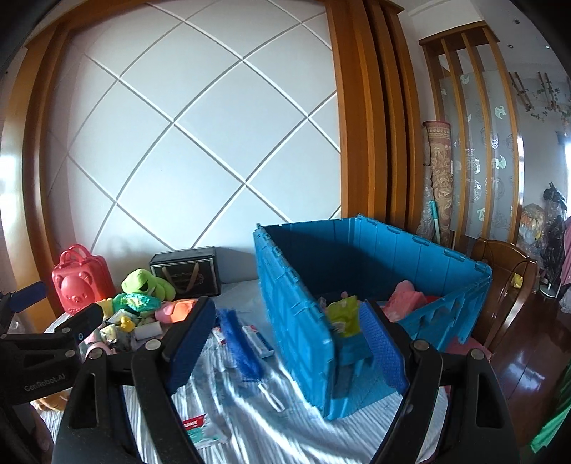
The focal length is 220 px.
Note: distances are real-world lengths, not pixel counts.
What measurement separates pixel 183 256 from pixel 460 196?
65.63 inches

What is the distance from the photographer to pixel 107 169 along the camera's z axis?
2.277 feet

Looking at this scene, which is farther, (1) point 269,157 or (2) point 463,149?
(2) point 463,149

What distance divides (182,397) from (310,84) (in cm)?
127.3

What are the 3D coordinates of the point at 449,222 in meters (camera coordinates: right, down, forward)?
(1.048, -0.120, 1.115)

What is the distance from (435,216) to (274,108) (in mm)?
1060

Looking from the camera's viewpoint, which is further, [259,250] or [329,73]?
[329,73]

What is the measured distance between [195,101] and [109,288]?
34.23 inches

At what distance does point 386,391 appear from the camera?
1.145ft

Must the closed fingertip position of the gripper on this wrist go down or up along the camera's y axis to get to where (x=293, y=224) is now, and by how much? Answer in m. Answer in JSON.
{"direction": "up", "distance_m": 0.097}

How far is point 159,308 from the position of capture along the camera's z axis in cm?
64.9

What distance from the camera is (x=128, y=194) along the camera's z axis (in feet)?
2.50

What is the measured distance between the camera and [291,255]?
2.563ft

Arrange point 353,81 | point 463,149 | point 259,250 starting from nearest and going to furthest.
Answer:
1. point 259,250
2. point 353,81
3. point 463,149

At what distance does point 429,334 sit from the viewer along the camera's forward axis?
0.865ft

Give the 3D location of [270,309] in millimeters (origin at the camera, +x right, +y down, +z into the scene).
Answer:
(-36, 169, 528)

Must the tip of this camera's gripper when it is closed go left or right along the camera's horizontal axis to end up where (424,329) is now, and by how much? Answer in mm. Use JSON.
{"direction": "right", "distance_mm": 204}

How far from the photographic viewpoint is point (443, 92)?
1.03m

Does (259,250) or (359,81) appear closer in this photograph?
(259,250)

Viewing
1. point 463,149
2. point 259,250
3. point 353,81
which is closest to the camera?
point 259,250

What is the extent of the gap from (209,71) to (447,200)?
1.46m

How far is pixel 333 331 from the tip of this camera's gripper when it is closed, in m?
0.12

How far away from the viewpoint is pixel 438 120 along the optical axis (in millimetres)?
1118

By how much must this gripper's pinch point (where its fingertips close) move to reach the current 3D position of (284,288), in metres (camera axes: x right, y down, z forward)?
(-0.003, 0.042, 0.234)

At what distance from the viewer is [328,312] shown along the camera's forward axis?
48.0 cm

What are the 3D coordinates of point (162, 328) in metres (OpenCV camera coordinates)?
(-0.421, 0.300, 0.628)

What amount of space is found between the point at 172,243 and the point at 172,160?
360 mm
